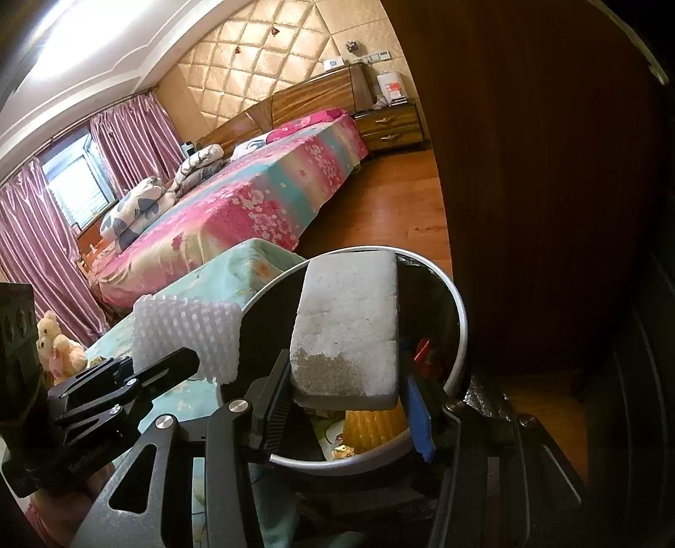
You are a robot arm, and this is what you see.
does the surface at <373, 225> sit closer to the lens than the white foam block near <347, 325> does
no

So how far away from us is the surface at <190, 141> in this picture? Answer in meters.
2.313m

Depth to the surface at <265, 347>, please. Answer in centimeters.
24.5cm

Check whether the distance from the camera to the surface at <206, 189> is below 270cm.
yes

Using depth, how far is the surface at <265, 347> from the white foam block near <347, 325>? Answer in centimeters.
16.2cm

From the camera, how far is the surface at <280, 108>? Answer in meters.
1.872m

